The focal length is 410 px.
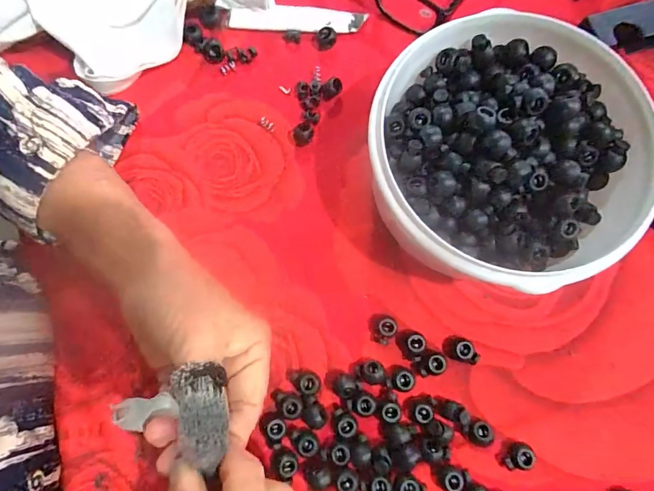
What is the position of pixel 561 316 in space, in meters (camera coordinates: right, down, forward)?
(0.160, 0.049, 0.285)

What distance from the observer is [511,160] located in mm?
241

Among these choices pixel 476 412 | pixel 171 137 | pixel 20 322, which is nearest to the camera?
pixel 20 322

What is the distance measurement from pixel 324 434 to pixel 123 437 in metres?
0.128

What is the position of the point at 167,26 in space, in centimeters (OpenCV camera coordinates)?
(-11.7, -16.1, 30.1)

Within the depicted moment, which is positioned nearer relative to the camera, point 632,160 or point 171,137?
point 632,160

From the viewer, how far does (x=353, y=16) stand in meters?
0.326

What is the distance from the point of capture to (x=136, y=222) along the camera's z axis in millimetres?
235

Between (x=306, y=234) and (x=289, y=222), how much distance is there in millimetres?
15

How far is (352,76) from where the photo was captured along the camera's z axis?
0.321m

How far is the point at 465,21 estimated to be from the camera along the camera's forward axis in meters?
0.248

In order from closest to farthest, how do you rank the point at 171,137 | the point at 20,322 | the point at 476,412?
1. the point at 20,322
2. the point at 476,412
3. the point at 171,137

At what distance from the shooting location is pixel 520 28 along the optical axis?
25.5 centimetres

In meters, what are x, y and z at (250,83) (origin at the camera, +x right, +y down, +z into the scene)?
(-0.060, -0.125, 0.318)

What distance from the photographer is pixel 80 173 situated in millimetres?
241

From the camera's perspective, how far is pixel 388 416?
0.260 meters

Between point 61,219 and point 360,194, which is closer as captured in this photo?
point 61,219

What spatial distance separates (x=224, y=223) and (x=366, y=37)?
0.187 metres

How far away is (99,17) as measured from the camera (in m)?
0.289

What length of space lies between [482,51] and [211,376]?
9.88 inches

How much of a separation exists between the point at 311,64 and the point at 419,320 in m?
0.213

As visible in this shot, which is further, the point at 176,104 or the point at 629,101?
the point at 176,104

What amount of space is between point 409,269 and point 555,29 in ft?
0.560
